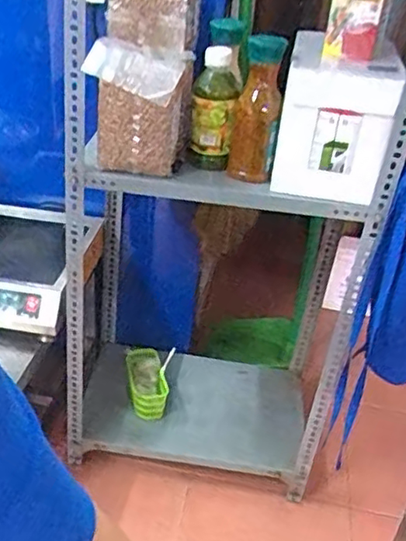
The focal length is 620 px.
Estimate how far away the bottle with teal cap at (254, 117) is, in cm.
112.3
